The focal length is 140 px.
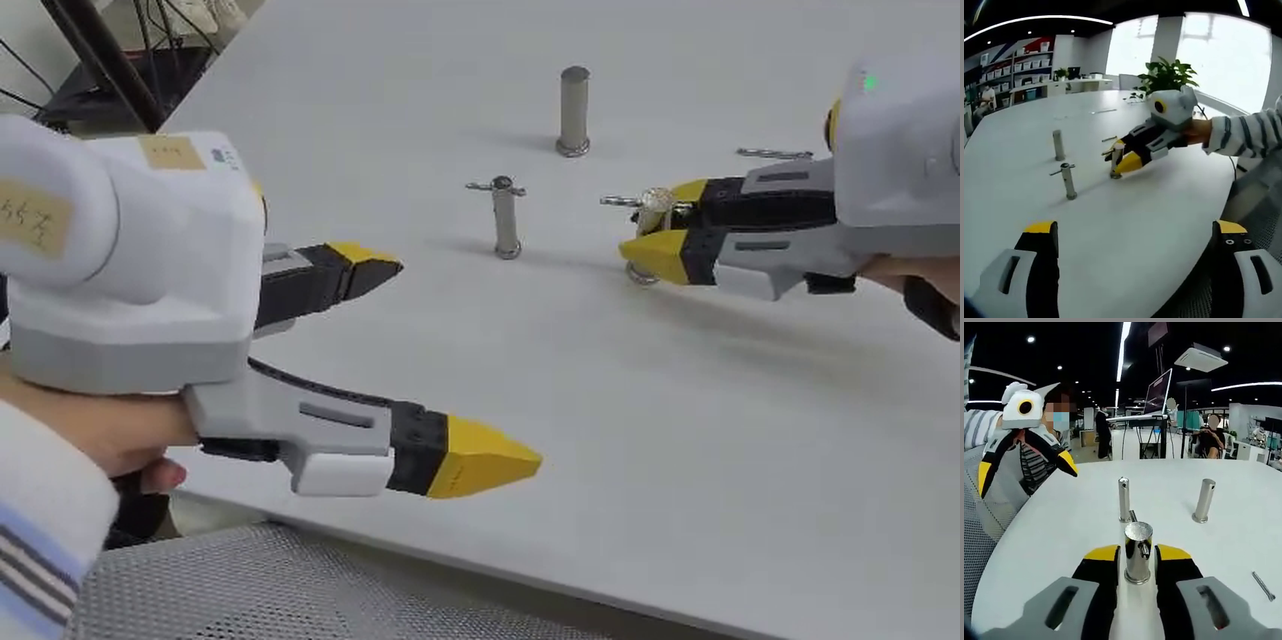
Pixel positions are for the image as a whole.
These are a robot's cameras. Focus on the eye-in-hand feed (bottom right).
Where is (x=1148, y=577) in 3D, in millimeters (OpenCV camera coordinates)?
(23, 91, 109)

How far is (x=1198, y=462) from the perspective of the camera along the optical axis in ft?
1.641

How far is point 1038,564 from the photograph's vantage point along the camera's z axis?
0.118m

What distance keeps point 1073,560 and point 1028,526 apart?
0.110 metres

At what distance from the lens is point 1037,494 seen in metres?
0.284

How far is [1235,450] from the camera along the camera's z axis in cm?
241.9

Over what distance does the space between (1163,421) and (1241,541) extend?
57.8 cm

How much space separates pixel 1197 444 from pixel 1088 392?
4.486 m

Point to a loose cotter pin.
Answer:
[1261,585]

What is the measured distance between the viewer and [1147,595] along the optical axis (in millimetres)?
92

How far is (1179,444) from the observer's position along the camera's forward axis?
6.104 ft

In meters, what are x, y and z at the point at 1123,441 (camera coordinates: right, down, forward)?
(0.012, -0.555, 1.930)

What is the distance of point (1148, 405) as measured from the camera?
74.0 centimetres

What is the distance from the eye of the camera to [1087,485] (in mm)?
323

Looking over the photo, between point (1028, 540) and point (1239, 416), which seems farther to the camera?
point (1239, 416)

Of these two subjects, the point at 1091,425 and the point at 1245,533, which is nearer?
the point at 1245,533

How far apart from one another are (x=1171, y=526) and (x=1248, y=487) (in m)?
0.303

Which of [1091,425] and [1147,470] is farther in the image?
[1091,425]
